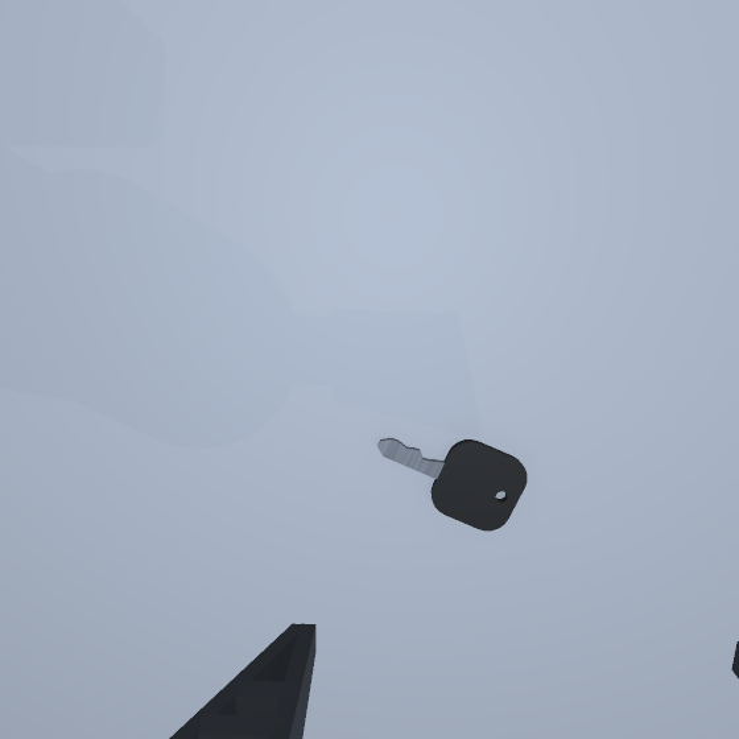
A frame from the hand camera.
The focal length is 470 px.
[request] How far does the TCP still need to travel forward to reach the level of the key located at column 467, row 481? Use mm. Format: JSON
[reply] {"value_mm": 70}
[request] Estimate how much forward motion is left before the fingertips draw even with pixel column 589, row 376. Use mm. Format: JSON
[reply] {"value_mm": 72}
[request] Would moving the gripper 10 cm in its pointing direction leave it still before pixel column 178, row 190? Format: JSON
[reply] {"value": false}
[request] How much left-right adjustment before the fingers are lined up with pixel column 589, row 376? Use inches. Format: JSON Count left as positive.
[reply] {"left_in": -1.6}
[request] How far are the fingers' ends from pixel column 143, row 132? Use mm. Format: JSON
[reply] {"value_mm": 173}
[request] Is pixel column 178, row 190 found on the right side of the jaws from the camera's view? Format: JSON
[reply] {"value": false}
